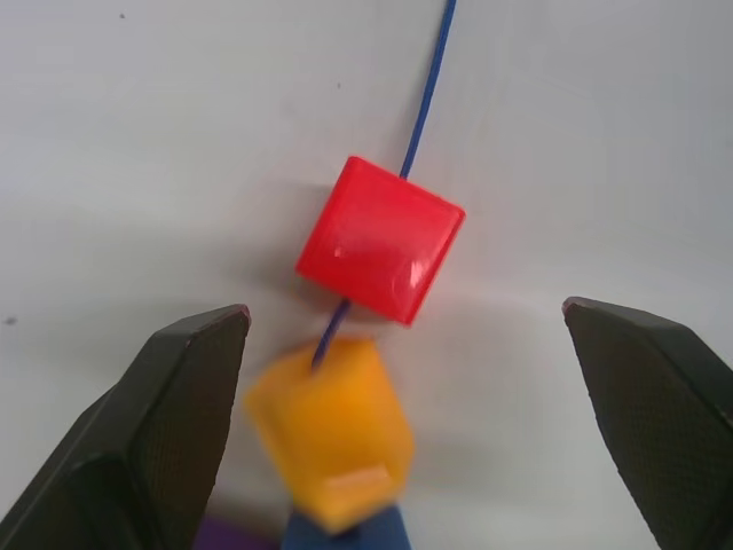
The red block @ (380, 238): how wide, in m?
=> 0.027 m
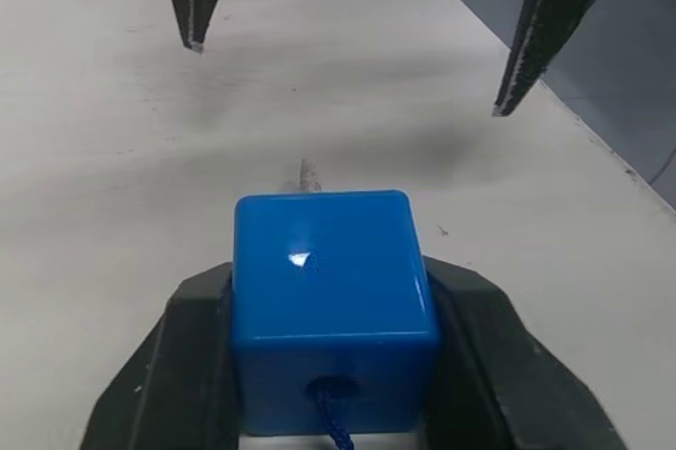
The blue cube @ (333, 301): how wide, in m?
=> 0.027 m
